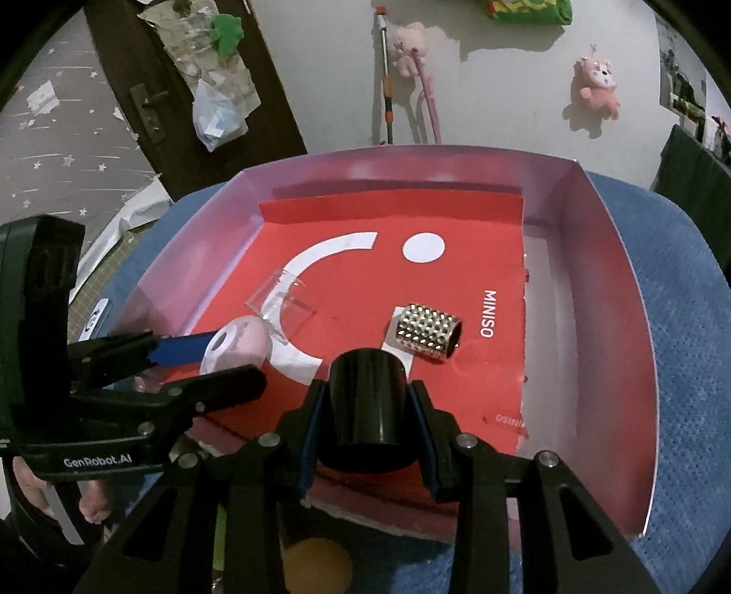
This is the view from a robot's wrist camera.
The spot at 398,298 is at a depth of 7.3 in.
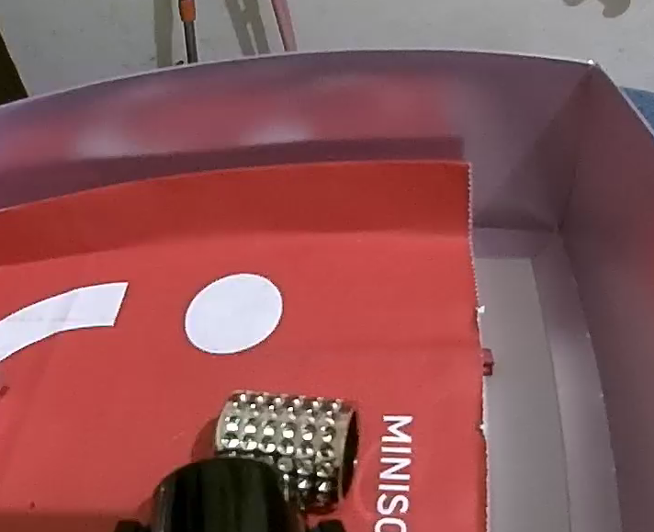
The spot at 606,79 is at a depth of 5.6 in.
